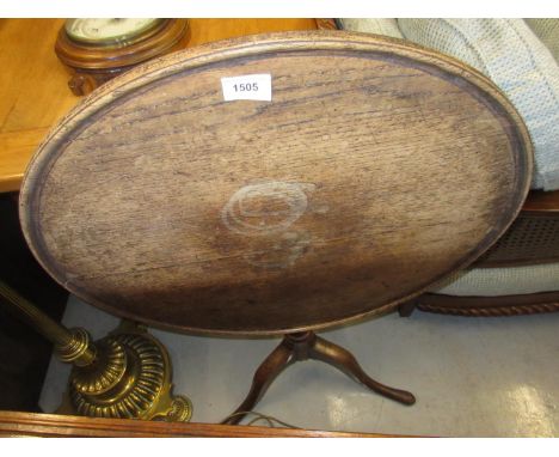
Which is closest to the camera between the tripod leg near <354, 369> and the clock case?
clock case
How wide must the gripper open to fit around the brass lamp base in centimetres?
26.2
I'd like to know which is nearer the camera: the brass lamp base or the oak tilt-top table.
oak tilt-top table
